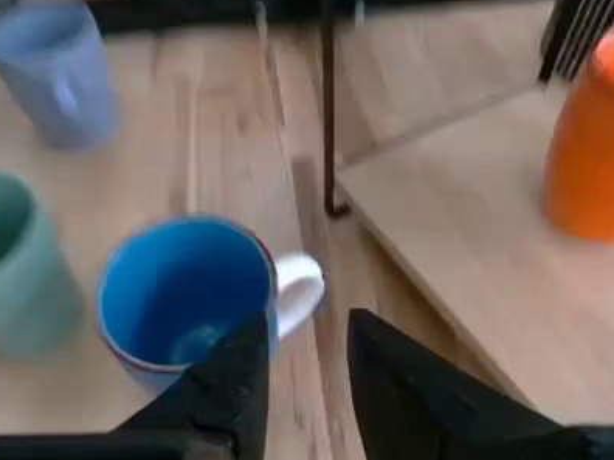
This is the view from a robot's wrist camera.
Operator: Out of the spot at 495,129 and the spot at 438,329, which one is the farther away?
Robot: The spot at 495,129 is farther.
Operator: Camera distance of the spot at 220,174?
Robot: It's 16.6 inches away.
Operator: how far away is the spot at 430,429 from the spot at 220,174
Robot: They're about 14.7 inches apart.
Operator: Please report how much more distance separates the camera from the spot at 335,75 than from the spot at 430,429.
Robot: Around 17.4 inches, I think.
